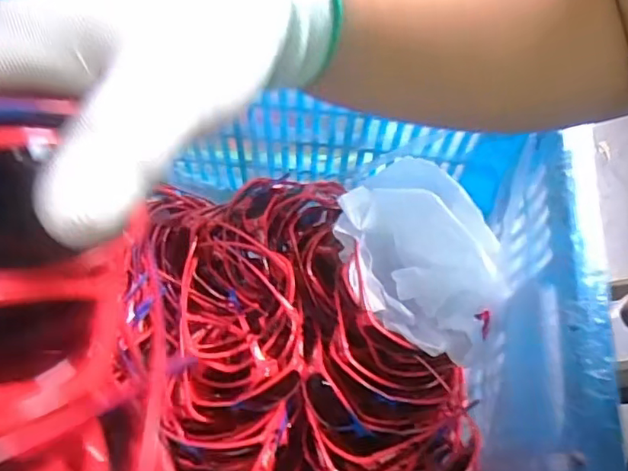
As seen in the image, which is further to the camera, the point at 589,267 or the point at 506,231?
the point at 506,231

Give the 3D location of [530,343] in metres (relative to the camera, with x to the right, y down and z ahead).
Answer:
(0.170, 0.084, 0.452)

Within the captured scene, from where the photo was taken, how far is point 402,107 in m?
0.278

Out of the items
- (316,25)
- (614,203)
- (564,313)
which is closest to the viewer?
(316,25)

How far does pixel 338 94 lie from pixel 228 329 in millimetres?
411

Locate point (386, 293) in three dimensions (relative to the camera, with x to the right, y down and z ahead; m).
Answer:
(0.072, 0.056, 0.569)

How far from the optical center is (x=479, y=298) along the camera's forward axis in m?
0.538

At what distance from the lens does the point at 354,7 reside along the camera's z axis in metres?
0.222

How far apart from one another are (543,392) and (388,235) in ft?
0.719

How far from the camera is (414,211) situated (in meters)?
0.544

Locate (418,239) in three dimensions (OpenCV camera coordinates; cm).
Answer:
(10.1, 0.4, 55.4)

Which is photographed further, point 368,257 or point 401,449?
point 368,257

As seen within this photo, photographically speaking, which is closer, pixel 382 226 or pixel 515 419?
pixel 515 419

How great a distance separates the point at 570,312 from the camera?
0.382 meters

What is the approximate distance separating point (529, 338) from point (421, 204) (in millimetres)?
153

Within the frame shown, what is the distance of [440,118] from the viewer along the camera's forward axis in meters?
0.292

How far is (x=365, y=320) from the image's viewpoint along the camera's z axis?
0.527 m

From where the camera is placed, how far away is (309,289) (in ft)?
2.047

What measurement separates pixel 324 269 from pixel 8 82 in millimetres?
500

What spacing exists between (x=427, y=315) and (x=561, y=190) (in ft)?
0.637

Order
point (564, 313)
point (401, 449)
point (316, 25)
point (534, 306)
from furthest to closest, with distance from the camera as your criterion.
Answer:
point (401, 449) → point (534, 306) → point (564, 313) → point (316, 25)

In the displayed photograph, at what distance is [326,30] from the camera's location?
0.720 ft

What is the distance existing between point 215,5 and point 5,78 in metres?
0.073
